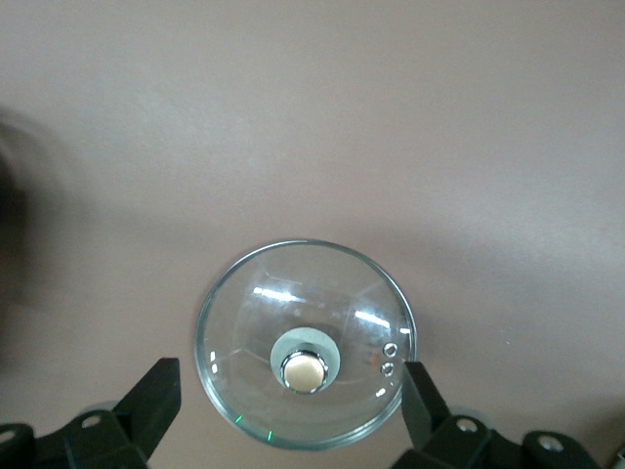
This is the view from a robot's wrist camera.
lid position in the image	(x=294, y=294)
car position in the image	car not visible
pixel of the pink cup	not in this picture
